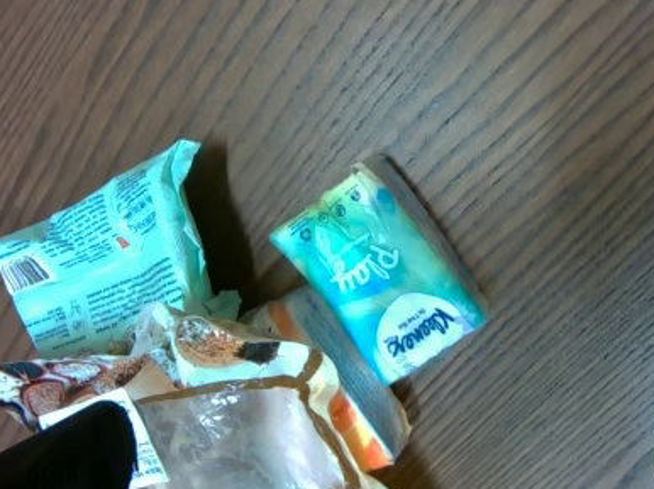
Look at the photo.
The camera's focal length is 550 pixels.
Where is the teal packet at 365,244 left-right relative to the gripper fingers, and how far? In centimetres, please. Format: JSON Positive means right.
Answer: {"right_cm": -1.3}
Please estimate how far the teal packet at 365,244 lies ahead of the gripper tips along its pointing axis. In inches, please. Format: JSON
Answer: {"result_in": 4.1}
